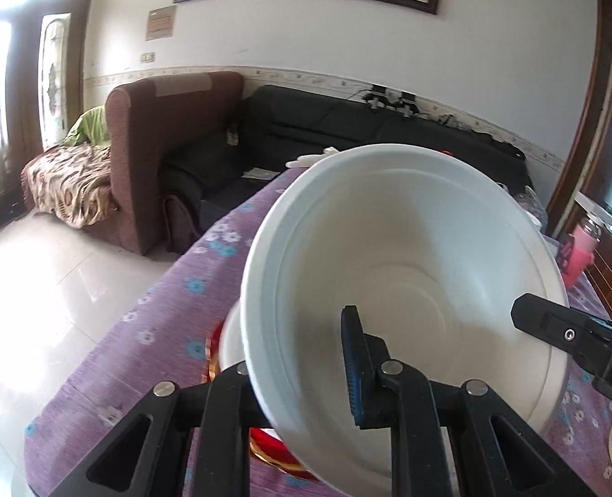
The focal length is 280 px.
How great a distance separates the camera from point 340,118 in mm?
1423

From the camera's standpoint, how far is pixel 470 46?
1135 mm

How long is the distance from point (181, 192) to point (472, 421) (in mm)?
1406

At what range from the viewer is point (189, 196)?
1.25 m

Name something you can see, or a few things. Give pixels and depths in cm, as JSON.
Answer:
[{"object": "red plate", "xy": [273, 445], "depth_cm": 13.9}, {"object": "white bowl", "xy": [413, 263], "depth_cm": 14.6}, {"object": "tabletop", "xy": [178, 299], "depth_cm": 29.4}]

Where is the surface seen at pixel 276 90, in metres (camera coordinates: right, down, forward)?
(-0.192, -0.961, 1.500)

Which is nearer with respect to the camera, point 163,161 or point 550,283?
point 550,283

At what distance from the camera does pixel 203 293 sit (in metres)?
0.31

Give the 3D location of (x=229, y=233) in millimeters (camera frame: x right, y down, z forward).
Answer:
(-113, -21, 403)

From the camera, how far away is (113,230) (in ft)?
4.29

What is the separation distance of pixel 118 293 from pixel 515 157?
7.805 ft

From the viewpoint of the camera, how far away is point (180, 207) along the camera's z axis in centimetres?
129.6

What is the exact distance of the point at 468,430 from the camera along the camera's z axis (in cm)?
5.0

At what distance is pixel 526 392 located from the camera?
3.57 inches

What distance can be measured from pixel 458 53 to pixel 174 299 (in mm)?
1872

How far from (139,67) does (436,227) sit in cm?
270.8

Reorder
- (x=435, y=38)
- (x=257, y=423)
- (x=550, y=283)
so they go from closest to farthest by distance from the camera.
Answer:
(x=257, y=423) → (x=550, y=283) → (x=435, y=38)

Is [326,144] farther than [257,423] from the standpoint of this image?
Yes
